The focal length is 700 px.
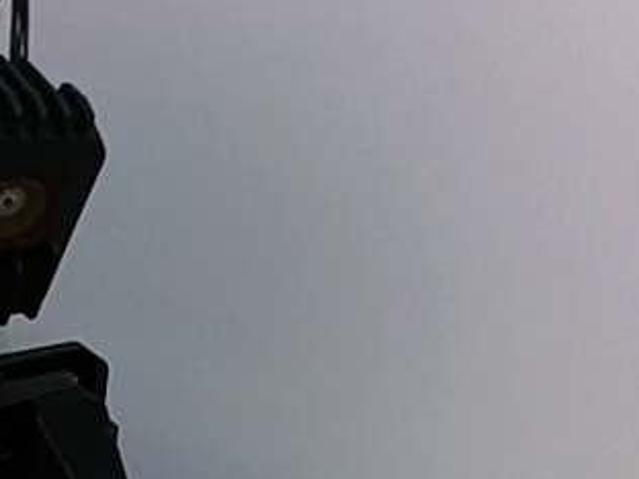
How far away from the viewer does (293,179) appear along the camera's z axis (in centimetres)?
47.8

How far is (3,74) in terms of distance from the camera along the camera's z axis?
0.118 meters

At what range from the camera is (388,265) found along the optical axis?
1.667 ft

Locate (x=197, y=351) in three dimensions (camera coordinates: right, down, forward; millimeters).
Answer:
(-90, 82, 505)

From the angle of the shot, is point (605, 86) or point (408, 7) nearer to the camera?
point (408, 7)

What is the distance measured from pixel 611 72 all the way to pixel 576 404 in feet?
0.923

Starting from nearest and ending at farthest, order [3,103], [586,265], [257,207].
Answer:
[3,103]
[257,207]
[586,265]

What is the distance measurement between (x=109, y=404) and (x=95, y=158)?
0.424m

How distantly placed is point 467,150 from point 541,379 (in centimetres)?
20.8

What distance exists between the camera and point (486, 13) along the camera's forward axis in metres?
0.462

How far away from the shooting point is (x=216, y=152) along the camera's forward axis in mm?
465

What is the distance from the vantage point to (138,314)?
19.27 inches

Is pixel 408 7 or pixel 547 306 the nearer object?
pixel 408 7

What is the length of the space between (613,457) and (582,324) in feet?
0.514

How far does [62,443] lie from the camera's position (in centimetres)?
14.8

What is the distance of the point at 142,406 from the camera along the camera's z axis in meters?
0.512

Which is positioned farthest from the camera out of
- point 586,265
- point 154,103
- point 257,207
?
point 586,265

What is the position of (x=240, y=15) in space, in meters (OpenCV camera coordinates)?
(-0.049, -0.147, 0.440)

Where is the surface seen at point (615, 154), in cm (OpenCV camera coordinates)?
(22.8, -6.9, 50.7)

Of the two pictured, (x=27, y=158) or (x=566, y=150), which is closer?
(x=27, y=158)

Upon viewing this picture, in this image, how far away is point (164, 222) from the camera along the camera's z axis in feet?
1.553

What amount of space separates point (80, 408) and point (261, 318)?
34.7 centimetres

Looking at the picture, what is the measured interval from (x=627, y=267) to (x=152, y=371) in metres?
0.388
